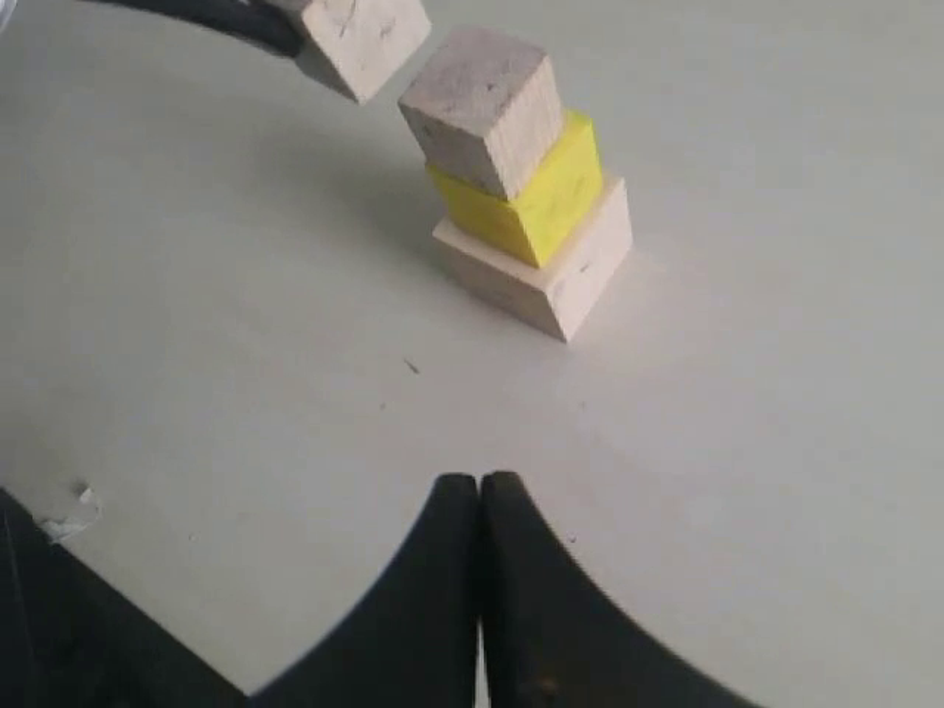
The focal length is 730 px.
Q1. Would the robot find the top cube @ (483, 111) narrow enough for its fingers, which open to 0.04 m?
(a) No
(b) Yes
A1. a

Q2. If the top cube @ (483, 111) were slid to the bright yellow cube @ (528, 224), which way would it move in the image, down or up?
(a) down
(b) up
A2. a

Q3. Picture-wise, does getting the large pale wood cube @ (555, 295) to the top cube @ (483, 111) require moving it down or up?
(a) down
(b) up
A3. b

